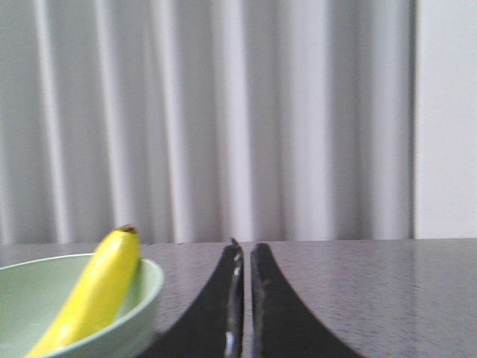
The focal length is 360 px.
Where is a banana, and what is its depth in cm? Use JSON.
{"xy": [92, 306], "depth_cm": 30.3}
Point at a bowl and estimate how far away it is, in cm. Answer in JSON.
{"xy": [35, 287], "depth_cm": 35.5}
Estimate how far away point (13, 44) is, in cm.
75.8
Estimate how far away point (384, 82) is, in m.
0.638
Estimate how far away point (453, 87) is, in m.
0.611
